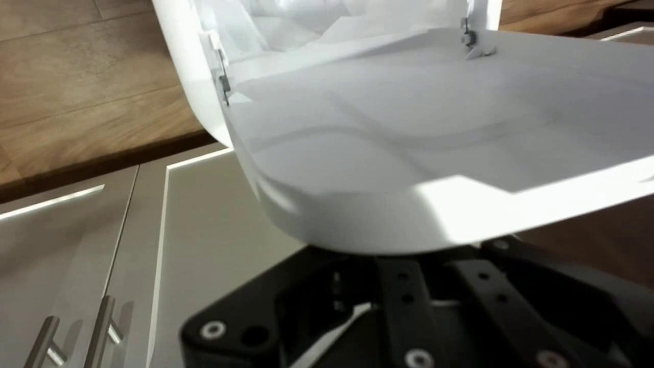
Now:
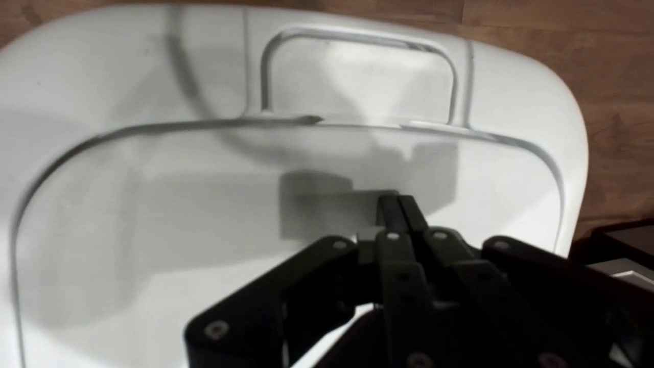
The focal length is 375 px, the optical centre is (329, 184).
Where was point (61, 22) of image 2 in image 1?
out of view
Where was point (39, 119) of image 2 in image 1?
out of view
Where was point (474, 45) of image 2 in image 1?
out of view
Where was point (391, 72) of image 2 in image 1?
out of view
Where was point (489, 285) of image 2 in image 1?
on the gripper
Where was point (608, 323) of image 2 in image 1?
on the gripper
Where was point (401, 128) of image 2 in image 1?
out of view
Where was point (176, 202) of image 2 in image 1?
out of view
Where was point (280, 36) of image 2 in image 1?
out of view
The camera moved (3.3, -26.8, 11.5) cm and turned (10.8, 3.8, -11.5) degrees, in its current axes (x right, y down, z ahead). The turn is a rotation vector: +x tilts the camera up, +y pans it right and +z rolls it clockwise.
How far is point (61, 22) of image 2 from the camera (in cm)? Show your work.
Match in image 1: out of view, so can't triangulate
Estimated depth ≈ 12.9 cm
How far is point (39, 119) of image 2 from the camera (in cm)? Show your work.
Match in image 1: out of view, so can't triangulate
Estimated depth ≈ 13.0 cm
